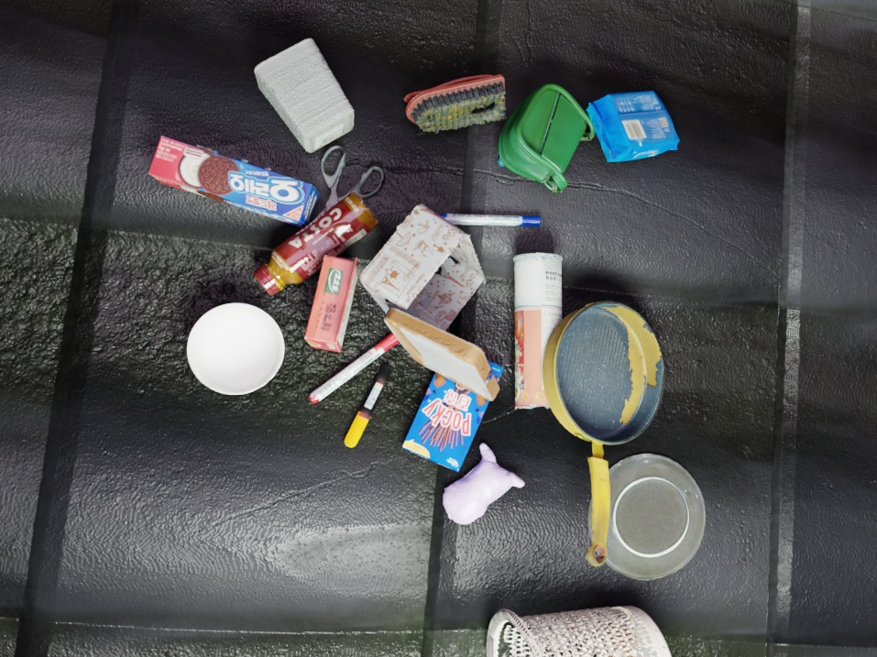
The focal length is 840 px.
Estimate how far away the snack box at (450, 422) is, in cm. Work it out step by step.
Opposite edges: (462, 387), (430, 461)
Real size across the view ≈ 11.2 cm
Apparent size = sqrt((462 - 430)^2 + (461 - 387)^2) = 81 px
Depth = focal length * real size / apparent size = 840 * 11.2 / 81 = 116.1 cm
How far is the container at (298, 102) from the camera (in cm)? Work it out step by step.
Opposite edges: (279, 52), (332, 142)
Real size across the view ≈ 14.3 cm
Apparent size = sqrt((332 - 279)^2 + (142 - 52)^2) = 104 px
Depth = focal length * real size / apparent size = 840 * 14.3 / 104 = 115.5 cm
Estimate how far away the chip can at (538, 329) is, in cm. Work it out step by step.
Opposite edges: (538, 252), (538, 407)
Real size across the view ≈ 21.7 cm
Apparent size = 407 - 252 = 155 px
Depth = focal length * real size / apparent size = 840 * 21.7 / 155 = 117.6 cm
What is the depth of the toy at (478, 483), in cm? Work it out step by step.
Opposite edges: (501, 466), (448, 519)
Real size across the view ≈ 10.3 cm
Apparent size = sqrt((501 - 448)^2 + (519 - 466)^2) = 75 px
Depth = focal length * real size / apparent size = 840 * 10.3 / 75 = 115.4 cm
